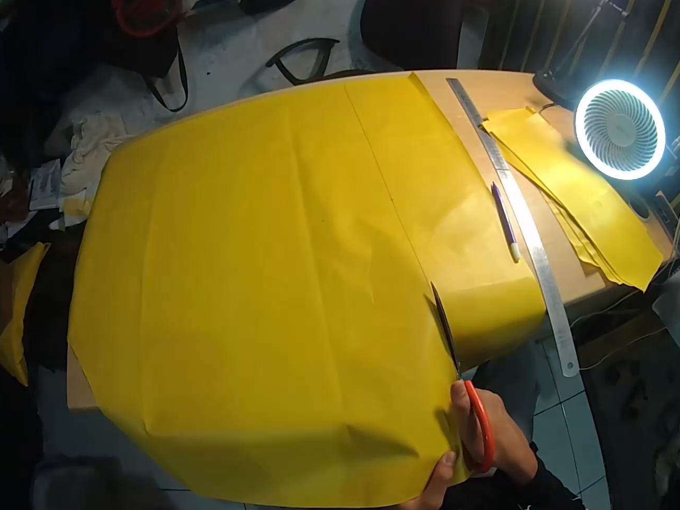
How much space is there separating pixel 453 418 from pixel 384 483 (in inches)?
3.76

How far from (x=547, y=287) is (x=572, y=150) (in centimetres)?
32.4

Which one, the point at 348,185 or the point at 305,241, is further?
the point at 348,185

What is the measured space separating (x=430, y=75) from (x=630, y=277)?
564 millimetres

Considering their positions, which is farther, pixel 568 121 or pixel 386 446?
pixel 568 121

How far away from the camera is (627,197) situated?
0.42 meters

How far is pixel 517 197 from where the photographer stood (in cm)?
43.6

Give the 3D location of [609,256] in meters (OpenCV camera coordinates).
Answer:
(0.408, -0.007, 0.365)

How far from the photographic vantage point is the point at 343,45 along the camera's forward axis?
113.5 cm

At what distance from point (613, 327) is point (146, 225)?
1318mm

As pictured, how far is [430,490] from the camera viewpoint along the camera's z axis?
0.788 feet

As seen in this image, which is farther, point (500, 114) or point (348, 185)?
point (500, 114)

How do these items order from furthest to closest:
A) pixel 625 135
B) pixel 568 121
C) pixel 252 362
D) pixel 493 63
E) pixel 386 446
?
pixel 493 63 → pixel 568 121 → pixel 625 135 → pixel 252 362 → pixel 386 446

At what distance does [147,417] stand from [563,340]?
527 mm

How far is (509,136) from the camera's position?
50.0cm

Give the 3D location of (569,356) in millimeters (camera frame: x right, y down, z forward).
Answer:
(283, 121, 309)

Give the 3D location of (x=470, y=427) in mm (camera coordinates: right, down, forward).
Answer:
(125, 166, 261)

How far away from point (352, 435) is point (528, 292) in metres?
0.27

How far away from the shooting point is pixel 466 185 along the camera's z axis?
0.45 m

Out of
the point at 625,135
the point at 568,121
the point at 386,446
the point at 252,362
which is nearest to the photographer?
the point at 386,446

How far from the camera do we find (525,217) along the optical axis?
0.42 meters

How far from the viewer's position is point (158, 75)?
1.00m

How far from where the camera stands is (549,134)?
0.49m
